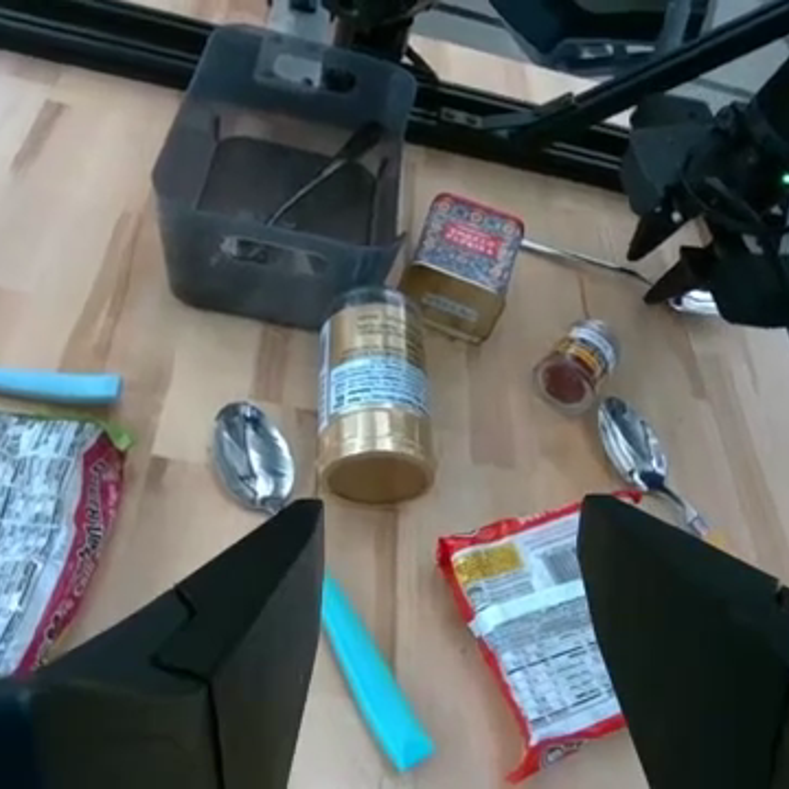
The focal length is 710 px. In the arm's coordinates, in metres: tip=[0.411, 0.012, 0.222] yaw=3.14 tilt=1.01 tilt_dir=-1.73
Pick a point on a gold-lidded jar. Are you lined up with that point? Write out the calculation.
Gold-lidded jar: pixel (375, 463)
Going straight down, the gripper lands at: (280, 779)
Gap right in the image: about 0.029 m
Gap up in the image: about 0.132 m
Image right, in the arm's axes = (cos(yaw), sin(yaw)) = (cos(3.14), sin(3.14)) = (-1.000, 0.002)
Image up, in the arm's axes = (-sin(yaw), cos(yaw)) = (-0.002, -1.000)
Move = gap right * image right + gap up * image up = 0.029 * (-1.000, 0.002) + 0.132 * (-0.002, -1.000) = (-0.029, -0.132) m
Target = tip + move = (0.411, 0.012) + (-0.029, -0.132) = (0.382, -0.120) m
Distance to move = sqrt((-0.029)^2 + (-0.132)^2) = 0.135 m
Lined up (within 0.02 m)? 0.135 >= 0.02, so no
